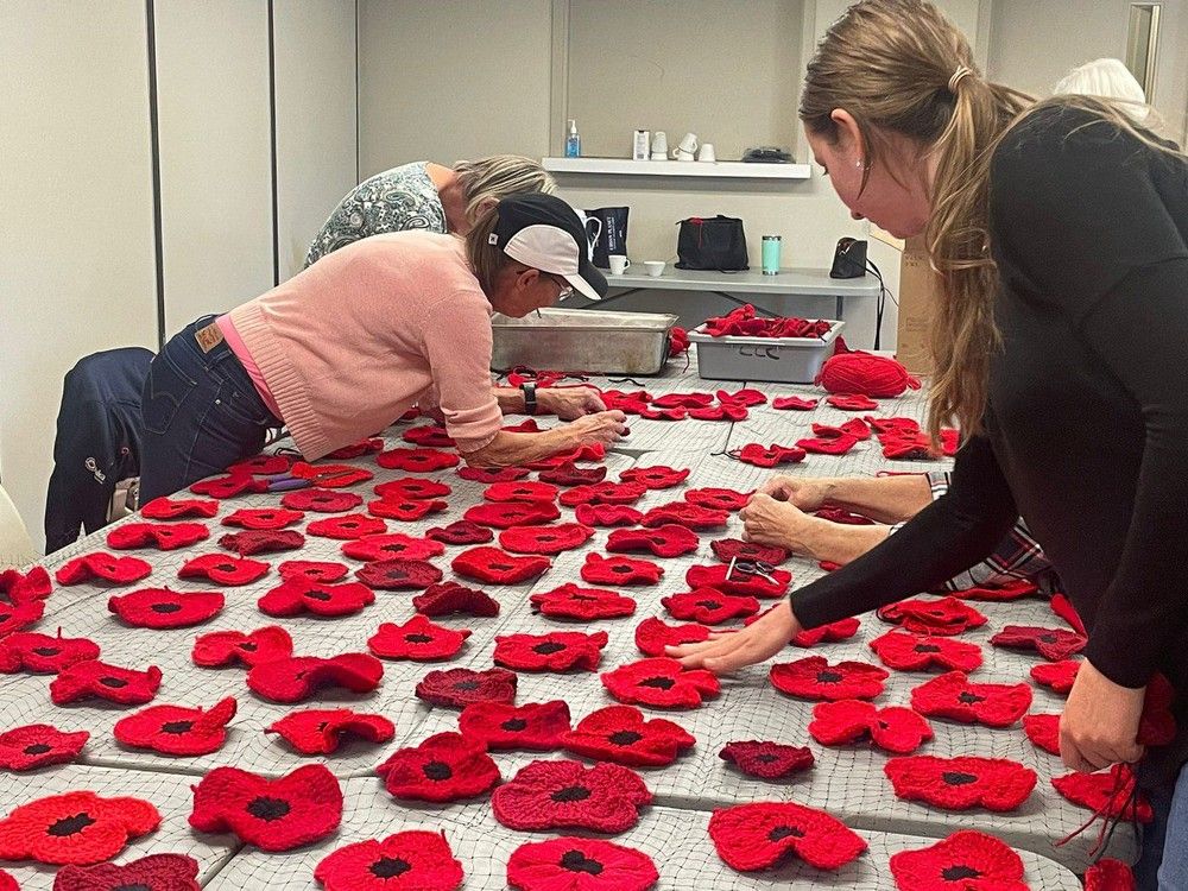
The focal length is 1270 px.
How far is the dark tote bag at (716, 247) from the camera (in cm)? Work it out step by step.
Opposite edges: (676, 245), (747, 245)
Real size ≈ 31.6 cm
Size in pixels = 747 - 676 = 71 px
Depth = focal length * real size / size in pixels = 1270 * 31.6 / 71 = 565.2 cm
